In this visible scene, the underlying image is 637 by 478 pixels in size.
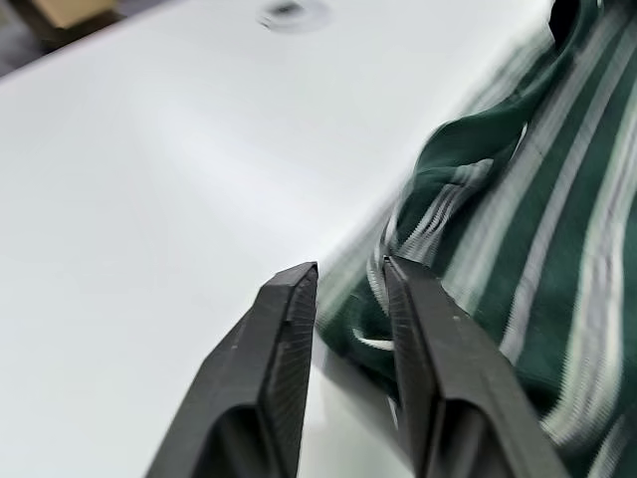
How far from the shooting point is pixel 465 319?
6.5 cm

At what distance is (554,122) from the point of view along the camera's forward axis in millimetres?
181

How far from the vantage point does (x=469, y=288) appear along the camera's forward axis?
0.123 m

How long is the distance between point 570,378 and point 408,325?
69mm

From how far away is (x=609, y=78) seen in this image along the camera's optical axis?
0.664 ft

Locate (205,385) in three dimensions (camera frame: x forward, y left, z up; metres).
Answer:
(0.057, 0.023, -0.025)

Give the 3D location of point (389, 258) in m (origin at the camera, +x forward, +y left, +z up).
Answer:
(0.090, -0.018, -0.001)

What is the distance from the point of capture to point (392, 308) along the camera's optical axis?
82 millimetres

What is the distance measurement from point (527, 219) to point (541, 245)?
0.60 inches

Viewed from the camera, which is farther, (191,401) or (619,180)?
(619,180)

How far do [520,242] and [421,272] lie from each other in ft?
0.265

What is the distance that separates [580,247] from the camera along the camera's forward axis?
131mm

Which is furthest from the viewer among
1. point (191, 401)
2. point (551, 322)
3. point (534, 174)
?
point (534, 174)

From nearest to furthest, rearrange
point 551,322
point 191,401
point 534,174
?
point 191,401
point 551,322
point 534,174

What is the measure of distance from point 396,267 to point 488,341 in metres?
0.029

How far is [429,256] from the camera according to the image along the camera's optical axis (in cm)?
13.1

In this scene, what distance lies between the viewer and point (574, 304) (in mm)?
113

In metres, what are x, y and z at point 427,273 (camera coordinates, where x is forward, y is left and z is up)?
(0.080, -0.026, -0.005)

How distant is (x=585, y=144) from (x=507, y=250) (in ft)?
0.329

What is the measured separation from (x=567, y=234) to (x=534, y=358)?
0.068m

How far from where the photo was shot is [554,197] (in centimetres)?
14.9

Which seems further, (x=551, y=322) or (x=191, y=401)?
(x=551, y=322)

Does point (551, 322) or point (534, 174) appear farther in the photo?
point (534, 174)
